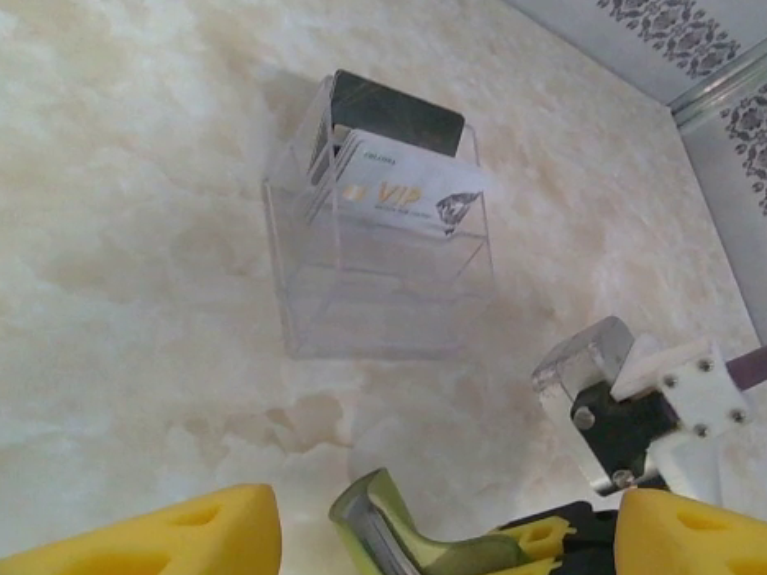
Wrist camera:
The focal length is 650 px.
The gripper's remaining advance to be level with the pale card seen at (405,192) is 246 millimeters.
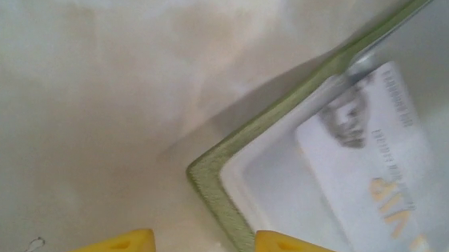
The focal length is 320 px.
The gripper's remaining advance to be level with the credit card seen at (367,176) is 34 millimeters.
